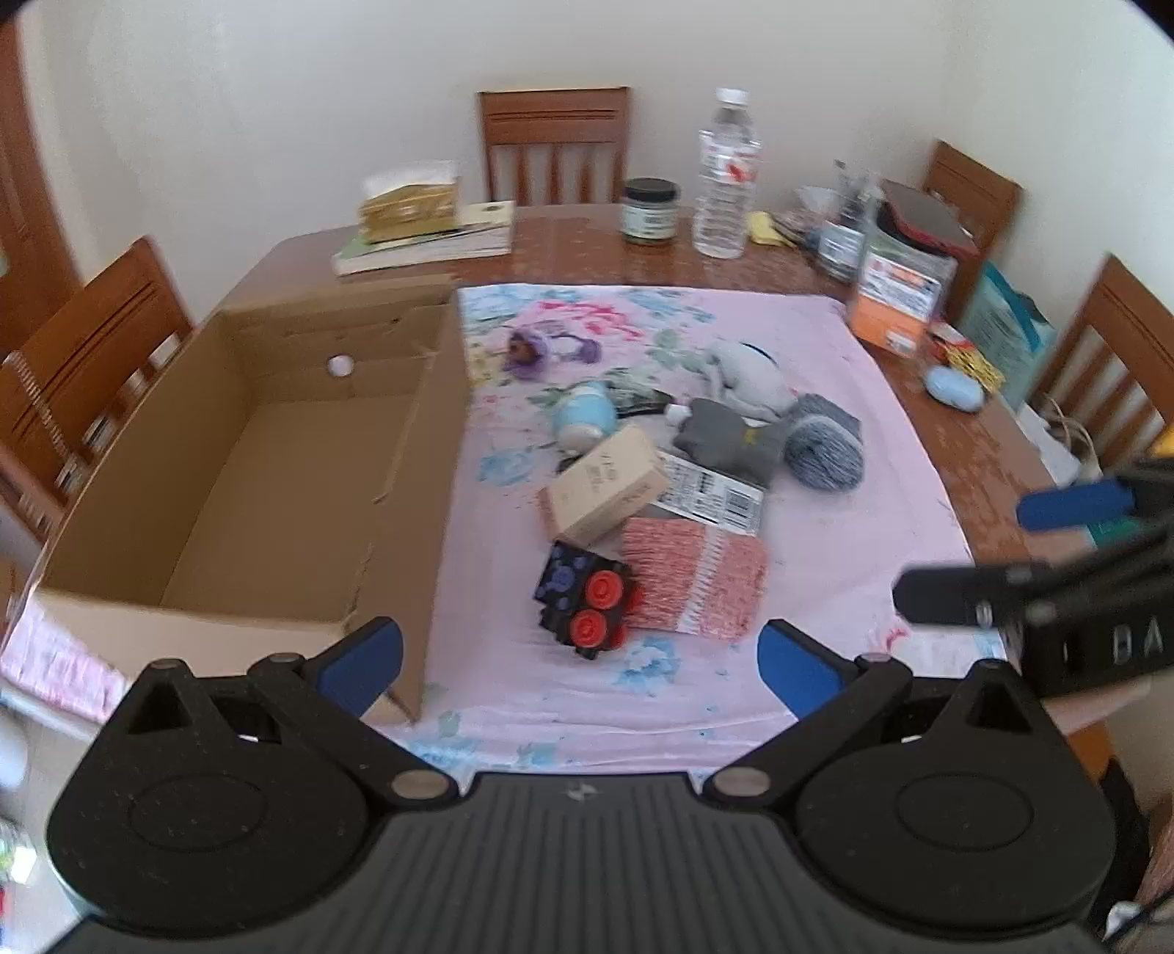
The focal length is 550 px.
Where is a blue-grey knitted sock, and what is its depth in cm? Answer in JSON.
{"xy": [825, 452], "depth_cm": 33.9}
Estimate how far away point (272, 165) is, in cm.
119.5
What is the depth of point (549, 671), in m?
0.283
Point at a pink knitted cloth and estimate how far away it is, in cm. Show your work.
Location: (698, 574)
Opposite edges: (682, 632), (698, 523)
Apparent size = √((698 - 682)² + (632 - 523)²) = 110 px
Real size ≈ 6.2 cm
Distance from the camera = focal length · real size / apparent size = 550 · 6.2 / 110 = 31.0 cm
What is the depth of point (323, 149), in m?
1.187
